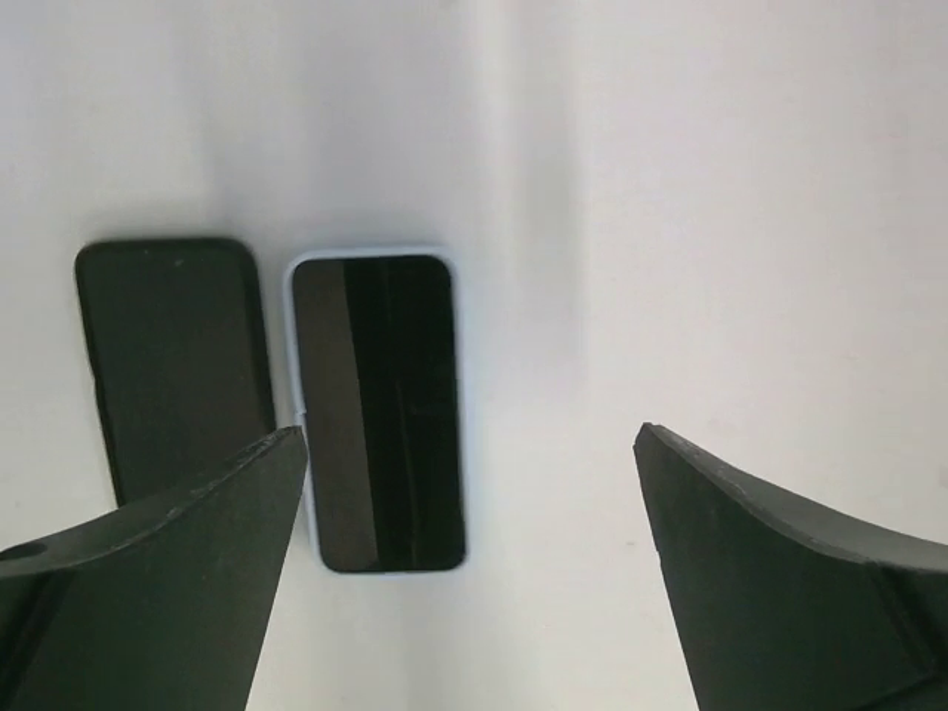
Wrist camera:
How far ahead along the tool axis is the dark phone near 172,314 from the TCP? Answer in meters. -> 0.086 m
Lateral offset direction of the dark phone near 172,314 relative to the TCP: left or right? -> Left
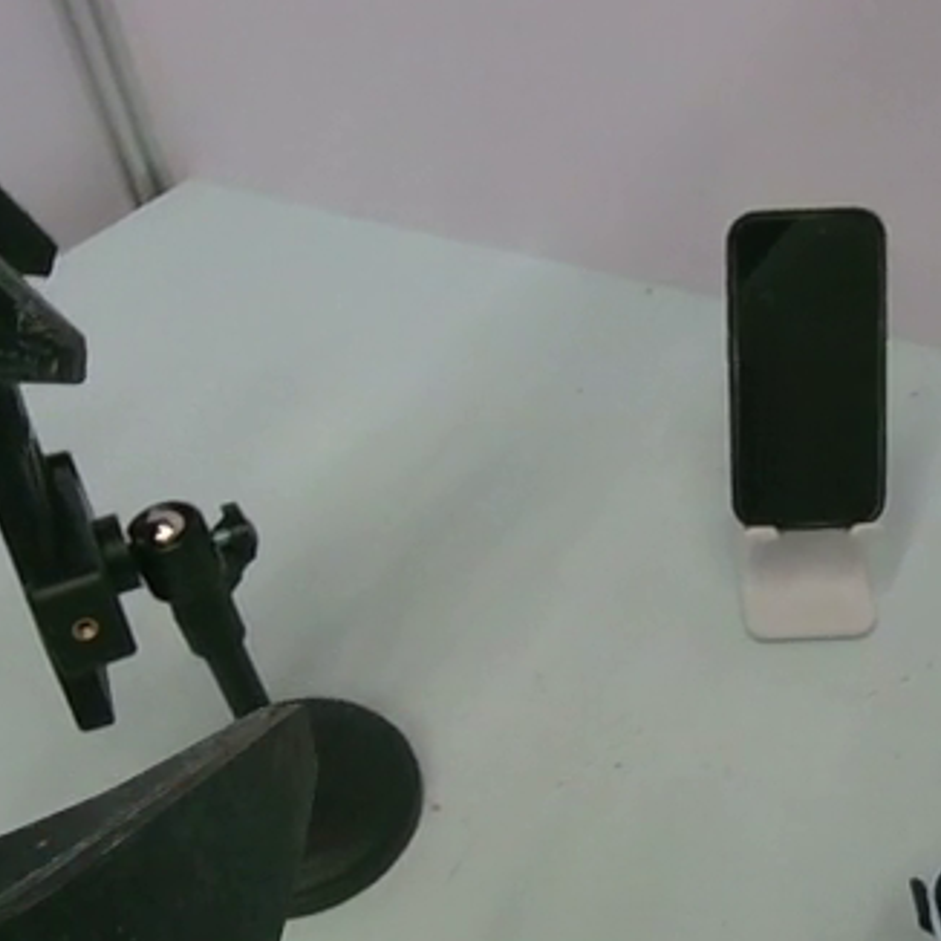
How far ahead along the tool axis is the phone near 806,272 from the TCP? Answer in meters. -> 0.366 m
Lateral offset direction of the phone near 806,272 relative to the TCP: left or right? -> Right
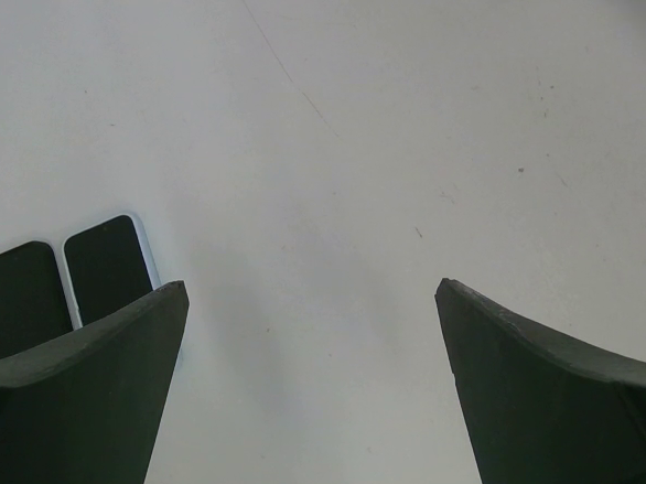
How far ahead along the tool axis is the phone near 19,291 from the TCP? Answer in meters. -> 0.124 m
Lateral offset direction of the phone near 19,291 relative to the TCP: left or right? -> Left
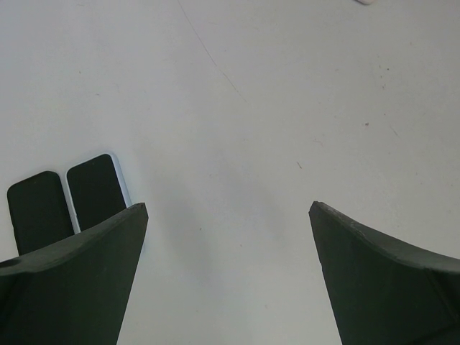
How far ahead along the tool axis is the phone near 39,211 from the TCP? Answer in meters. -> 0.121 m
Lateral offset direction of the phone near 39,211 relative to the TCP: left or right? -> Left
